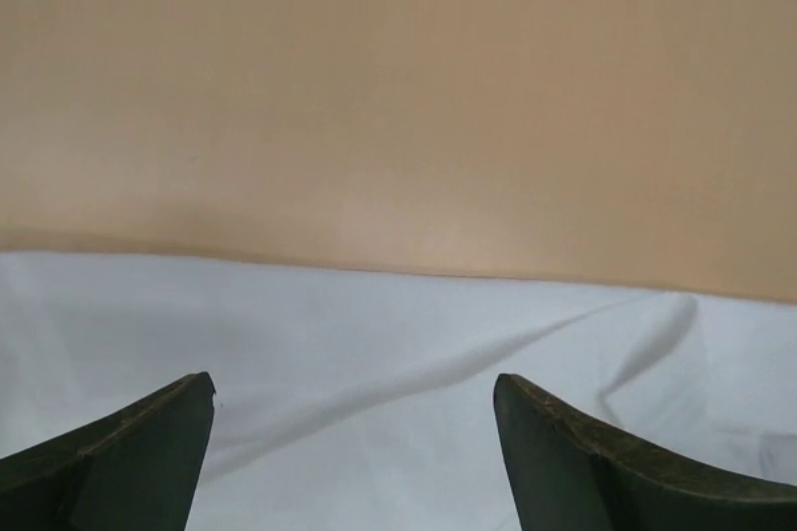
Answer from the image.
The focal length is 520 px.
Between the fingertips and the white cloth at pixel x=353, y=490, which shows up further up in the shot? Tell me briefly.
The fingertips are further up in the shot.

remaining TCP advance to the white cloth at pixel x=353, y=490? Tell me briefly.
Approximately 0.027 m.

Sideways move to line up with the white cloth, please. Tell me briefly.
Roughly 0.005 m left.

